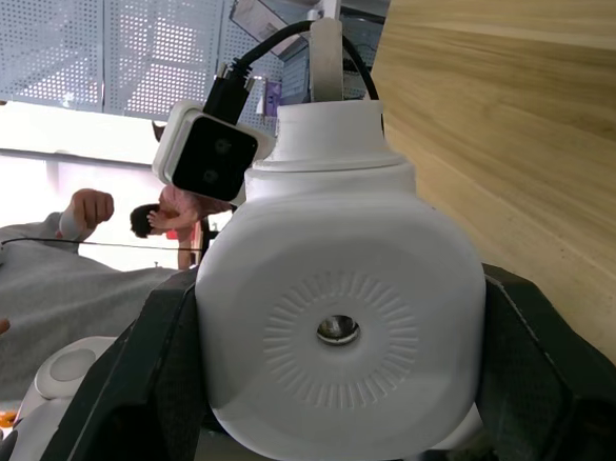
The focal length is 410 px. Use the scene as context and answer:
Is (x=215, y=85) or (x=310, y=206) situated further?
(x=215, y=85)

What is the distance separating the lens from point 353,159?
3.17 inches

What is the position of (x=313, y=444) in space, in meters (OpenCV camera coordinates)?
(0.001, 0.044, 0.085)

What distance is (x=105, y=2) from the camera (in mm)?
1107

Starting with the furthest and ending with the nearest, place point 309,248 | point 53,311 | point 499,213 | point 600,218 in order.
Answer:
point 53,311
point 499,213
point 600,218
point 309,248

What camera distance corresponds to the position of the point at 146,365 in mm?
61

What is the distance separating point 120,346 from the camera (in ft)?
0.219

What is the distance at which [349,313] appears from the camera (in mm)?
80

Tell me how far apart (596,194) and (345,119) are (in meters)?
0.301

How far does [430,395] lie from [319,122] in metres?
0.059

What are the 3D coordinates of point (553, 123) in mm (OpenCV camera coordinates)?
(203, -89, 343)

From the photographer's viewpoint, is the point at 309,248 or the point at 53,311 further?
the point at 53,311

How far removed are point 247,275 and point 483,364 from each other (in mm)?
52

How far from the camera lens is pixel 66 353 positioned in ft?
1.000

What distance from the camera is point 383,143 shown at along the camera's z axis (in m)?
0.086

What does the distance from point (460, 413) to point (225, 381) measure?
0.048 meters

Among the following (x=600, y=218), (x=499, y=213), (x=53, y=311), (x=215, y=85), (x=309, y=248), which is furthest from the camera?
(x=53, y=311)

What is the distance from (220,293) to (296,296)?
0.014 metres

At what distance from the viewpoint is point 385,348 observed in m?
0.082

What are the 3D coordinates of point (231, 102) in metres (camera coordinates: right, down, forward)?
(-0.042, -0.070, 0.225)

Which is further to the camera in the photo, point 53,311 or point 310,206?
point 53,311

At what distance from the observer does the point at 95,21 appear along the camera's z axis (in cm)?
112.0

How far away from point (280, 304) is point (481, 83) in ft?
1.420
